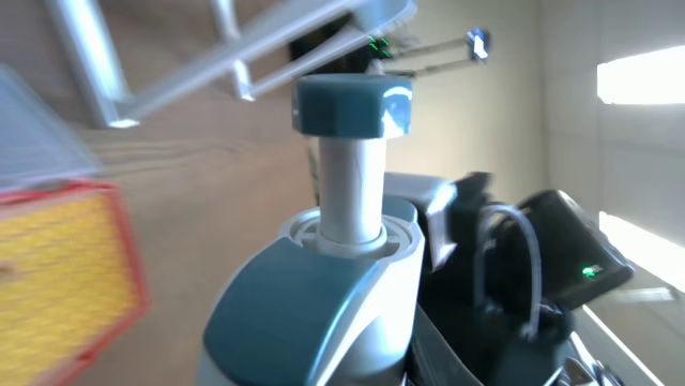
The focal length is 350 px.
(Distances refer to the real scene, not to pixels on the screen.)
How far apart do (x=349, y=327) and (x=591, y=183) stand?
2.90 m

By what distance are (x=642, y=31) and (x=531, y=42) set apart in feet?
2.17

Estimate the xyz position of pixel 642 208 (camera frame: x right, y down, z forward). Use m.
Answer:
(1.842, 0.085, 2.059)

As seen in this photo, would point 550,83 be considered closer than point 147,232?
No

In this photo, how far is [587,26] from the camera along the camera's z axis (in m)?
2.15

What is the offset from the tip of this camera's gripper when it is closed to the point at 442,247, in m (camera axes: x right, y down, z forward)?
(0.050, -0.011, 0.066)

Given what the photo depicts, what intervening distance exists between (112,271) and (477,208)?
0.673 feet

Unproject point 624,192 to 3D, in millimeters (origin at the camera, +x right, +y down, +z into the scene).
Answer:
(1806, -11, 2145)

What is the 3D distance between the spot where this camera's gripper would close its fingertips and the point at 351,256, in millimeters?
29

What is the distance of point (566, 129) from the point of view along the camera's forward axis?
246.9cm

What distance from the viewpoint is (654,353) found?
80.28 inches

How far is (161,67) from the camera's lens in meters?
0.37

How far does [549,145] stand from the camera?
8.719ft

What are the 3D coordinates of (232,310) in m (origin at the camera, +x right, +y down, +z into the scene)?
(-0.019, 0.022, 0.066)

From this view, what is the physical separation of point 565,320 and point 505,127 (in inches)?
107.22

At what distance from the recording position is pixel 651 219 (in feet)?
6.64

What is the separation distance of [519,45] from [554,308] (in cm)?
276.3

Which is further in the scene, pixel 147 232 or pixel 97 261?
pixel 147 232

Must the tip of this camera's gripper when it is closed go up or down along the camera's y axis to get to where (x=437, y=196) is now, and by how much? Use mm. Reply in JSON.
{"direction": "up", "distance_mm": 35}

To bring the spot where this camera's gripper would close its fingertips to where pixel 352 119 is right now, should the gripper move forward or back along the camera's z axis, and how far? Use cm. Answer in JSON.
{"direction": "back", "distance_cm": 3.0}

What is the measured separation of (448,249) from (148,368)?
0.912ft

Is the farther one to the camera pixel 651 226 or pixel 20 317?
pixel 651 226

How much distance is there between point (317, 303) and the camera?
65 millimetres

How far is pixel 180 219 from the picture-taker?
366mm

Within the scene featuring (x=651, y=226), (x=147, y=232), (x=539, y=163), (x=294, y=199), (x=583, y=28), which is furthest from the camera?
(x=539, y=163)

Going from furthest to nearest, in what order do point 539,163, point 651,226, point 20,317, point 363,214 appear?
point 539,163 → point 651,226 → point 20,317 → point 363,214

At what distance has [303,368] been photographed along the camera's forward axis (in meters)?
0.06
